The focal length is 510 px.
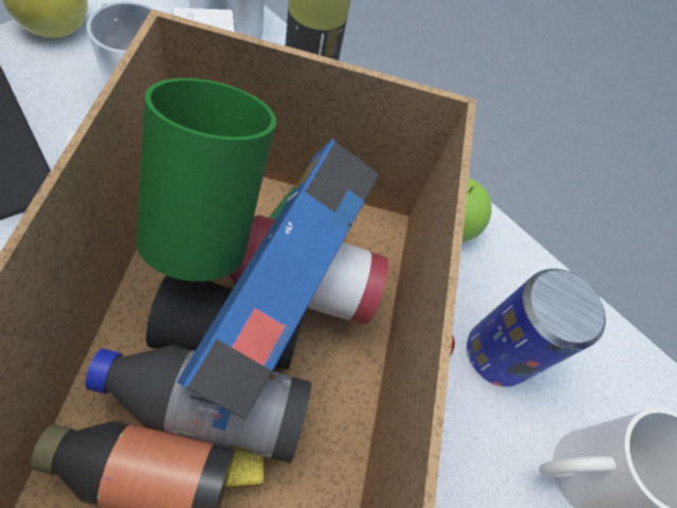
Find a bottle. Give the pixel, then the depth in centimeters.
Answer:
[134, 466], 32.3 centimeters

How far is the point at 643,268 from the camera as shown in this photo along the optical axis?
4.657 ft

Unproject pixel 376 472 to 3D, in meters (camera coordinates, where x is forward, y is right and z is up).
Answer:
(0.380, 0.028, -0.163)

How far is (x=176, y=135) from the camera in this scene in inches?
10.95

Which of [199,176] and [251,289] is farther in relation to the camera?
[251,289]

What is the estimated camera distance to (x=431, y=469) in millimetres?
265

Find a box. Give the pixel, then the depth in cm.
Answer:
(279, 283), 33.2 cm

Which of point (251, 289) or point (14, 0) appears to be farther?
point (14, 0)

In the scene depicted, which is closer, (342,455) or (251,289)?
(251,289)

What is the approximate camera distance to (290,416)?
348 millimetres

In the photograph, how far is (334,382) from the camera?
447 millimetres

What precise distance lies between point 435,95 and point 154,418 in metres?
0.313

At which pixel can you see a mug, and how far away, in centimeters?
[200, 176], 29.1 centimeters

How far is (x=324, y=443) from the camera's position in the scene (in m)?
0.422

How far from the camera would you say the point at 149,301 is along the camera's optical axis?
0.455 meters

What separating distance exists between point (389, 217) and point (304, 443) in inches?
9.56

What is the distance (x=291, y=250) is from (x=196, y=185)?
0.252ft

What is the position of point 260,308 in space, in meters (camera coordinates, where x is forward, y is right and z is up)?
(0.325, -0.049, -0.035)

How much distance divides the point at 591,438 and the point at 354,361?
20.1cm

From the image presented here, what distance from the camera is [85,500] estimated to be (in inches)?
12.80
